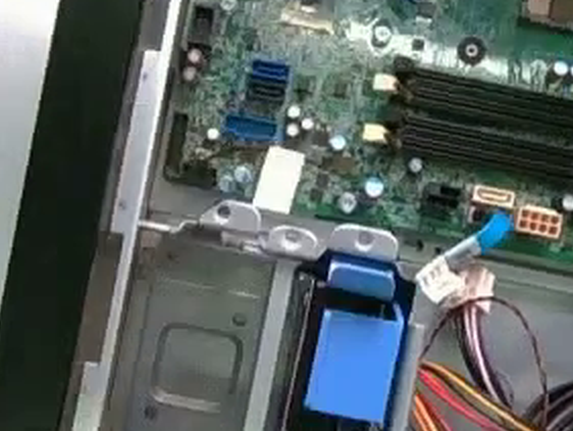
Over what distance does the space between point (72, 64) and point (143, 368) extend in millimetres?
195

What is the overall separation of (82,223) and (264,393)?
63 mm

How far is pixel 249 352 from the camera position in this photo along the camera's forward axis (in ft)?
1.17

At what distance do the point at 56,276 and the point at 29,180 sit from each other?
0.02 metres

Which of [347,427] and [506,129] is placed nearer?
[347,427]

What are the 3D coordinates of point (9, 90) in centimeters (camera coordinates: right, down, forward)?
(-12.5, -5.6, 36.6)

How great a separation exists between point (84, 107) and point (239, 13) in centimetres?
17.1

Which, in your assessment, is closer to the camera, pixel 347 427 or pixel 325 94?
pixel 347 427

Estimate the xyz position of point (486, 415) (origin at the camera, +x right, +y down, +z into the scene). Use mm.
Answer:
(71, 71, 282)

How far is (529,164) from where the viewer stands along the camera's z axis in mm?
340

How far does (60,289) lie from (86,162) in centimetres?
3.0

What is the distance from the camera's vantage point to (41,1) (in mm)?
368

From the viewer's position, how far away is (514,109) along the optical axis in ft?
1.12

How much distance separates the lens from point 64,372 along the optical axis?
0.610 ft

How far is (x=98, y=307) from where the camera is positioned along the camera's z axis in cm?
19.0

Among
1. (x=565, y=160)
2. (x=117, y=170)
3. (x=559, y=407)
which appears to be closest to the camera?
(x=117, y=170)

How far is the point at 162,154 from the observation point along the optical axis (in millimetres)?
344

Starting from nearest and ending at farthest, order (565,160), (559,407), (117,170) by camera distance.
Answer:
(117,170), (559,407), (565,160)

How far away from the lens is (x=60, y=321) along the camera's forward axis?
0.612 feet

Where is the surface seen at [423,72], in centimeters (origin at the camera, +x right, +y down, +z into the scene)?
(5.7, -5.9, 34.1)

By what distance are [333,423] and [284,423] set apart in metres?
0.01

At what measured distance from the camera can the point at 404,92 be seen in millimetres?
337
